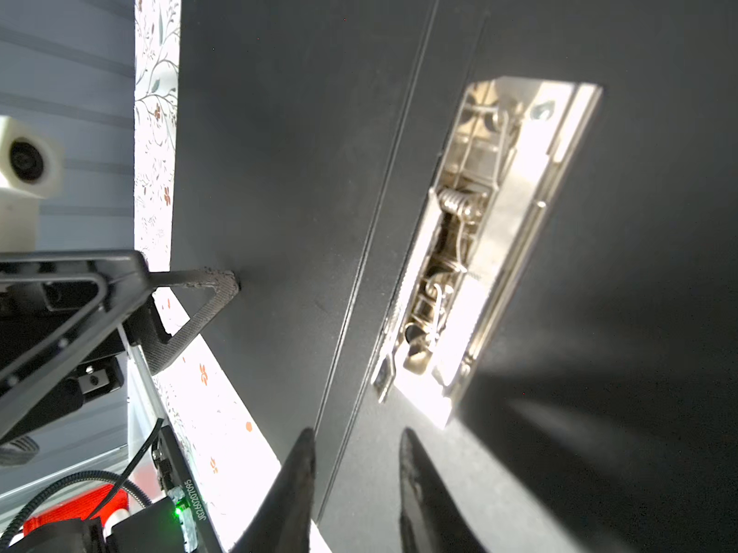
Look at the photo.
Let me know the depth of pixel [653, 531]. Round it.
about 7 centimetres
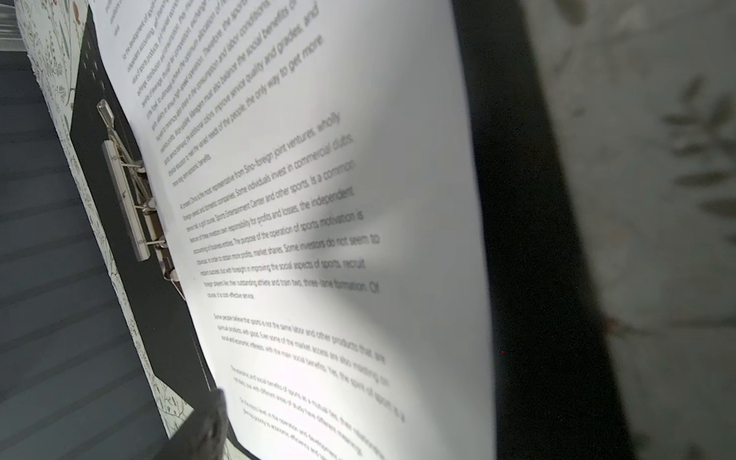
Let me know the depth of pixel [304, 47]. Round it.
about 8 centimetres
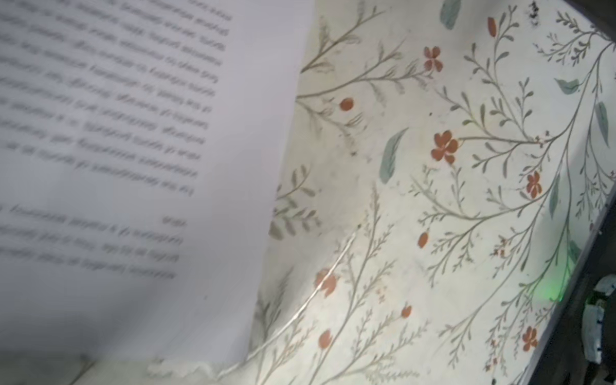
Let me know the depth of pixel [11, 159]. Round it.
about 12 centimetres
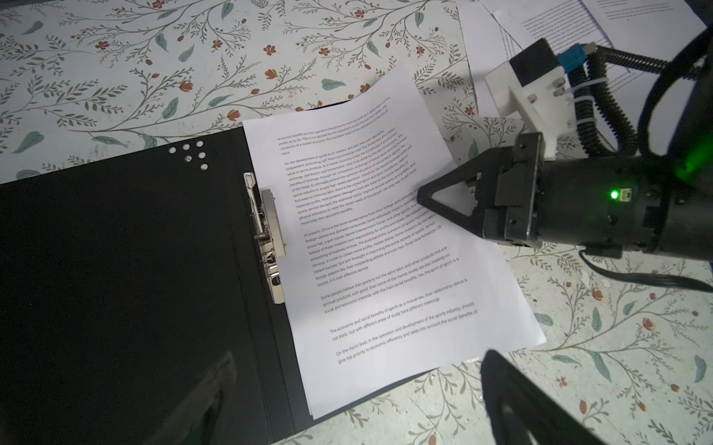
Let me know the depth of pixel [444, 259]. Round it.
about 27 centimetres
